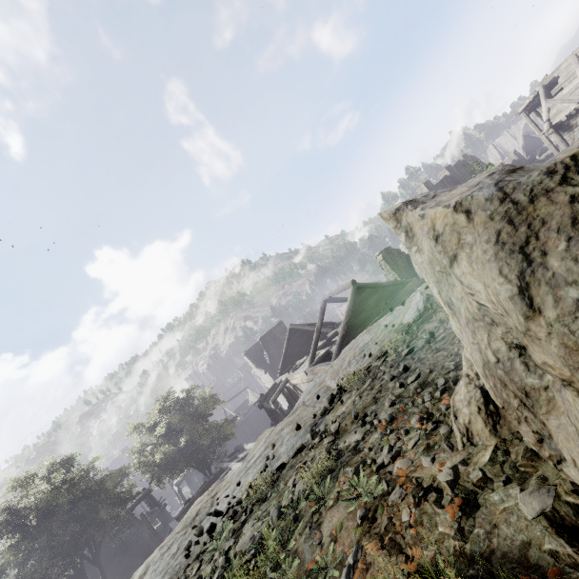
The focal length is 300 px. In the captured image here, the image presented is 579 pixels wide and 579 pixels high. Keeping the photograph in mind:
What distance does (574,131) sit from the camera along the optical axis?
22.1 meters

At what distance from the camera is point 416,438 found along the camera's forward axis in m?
2.19

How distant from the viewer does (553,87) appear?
26.1 metres

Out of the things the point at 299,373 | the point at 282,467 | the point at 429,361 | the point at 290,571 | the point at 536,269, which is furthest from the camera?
the point at 299,373

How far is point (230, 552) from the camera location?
2.71 meters

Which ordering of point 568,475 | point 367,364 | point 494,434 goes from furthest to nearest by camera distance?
point 367,364
point 494,434
point 568,475

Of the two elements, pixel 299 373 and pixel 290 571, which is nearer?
pixel 290 571

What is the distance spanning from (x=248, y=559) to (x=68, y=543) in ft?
95.3

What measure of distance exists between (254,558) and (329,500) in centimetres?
65

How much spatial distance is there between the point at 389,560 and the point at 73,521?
3137 cm

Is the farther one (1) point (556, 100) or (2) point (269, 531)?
(1) point (556, 100)

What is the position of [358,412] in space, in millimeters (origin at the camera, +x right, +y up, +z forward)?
(752, -1342, 3290)

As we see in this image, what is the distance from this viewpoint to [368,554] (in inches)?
65.7

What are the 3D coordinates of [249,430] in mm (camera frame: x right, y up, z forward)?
(-5786, -20851, 44672)

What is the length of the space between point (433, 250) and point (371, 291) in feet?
61.1

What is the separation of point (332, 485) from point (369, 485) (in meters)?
0.54

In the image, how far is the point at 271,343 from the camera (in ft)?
131

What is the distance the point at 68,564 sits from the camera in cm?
2158

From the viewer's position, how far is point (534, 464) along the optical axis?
1417mm

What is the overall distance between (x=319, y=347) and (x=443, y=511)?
26011mm

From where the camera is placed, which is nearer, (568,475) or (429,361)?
(568,475)

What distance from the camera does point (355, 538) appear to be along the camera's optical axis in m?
1.84

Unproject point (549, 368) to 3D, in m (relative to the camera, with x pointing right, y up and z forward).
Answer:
(0.74, -0.22, 0.86)
